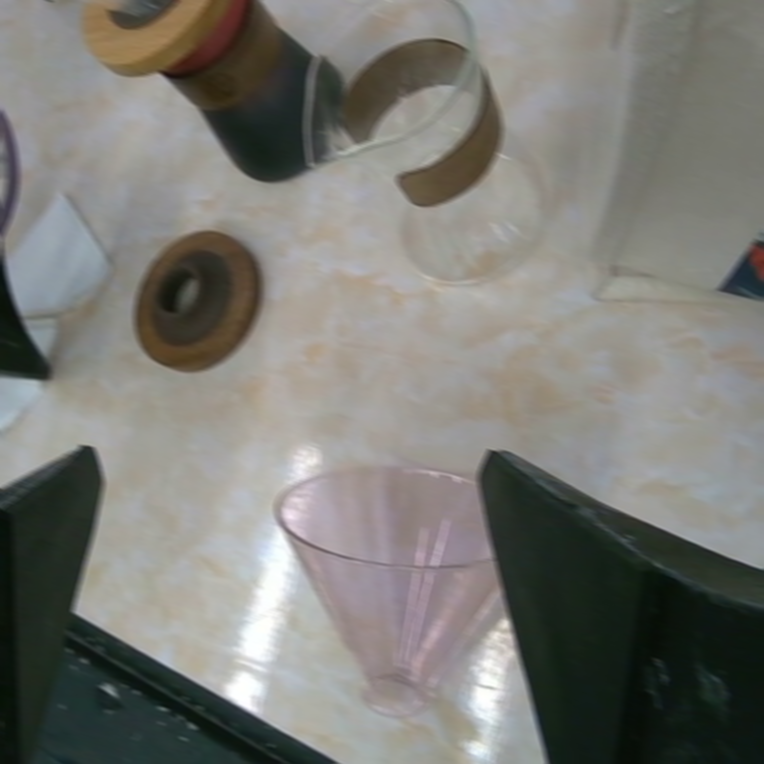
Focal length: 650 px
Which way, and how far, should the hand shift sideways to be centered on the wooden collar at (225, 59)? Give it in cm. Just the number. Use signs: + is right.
-4.0
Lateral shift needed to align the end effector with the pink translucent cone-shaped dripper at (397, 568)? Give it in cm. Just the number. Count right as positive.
5.1
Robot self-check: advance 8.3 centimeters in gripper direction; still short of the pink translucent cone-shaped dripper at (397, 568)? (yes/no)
no
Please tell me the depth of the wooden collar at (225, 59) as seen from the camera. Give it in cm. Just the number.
35.0
